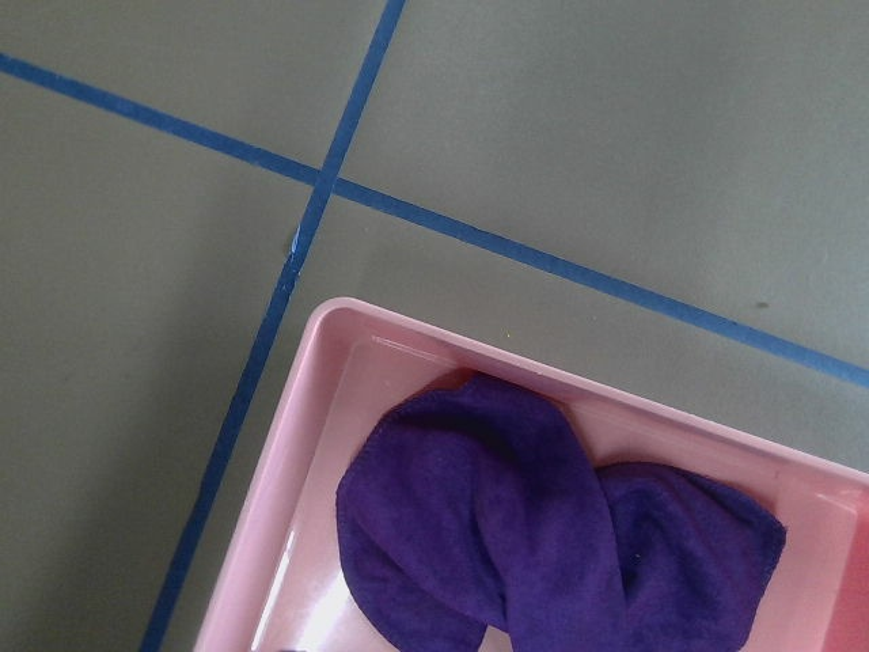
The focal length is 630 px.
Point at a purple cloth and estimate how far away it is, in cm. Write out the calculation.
Position in the image: (478, 515)
Opposite edges: (337, 513), (769, 513)
Size in the image = 769 − 337 = 432 px
Physical size ≈ 23.9 cm
Distance = focal length × physical size ÷ size in the image = 630 × 23.9 ÷ 432 = 34.9 cm
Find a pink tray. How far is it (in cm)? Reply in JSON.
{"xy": [281, 598], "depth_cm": 34.4}
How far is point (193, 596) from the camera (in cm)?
34.3
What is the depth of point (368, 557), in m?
0.340
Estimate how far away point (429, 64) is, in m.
0.369
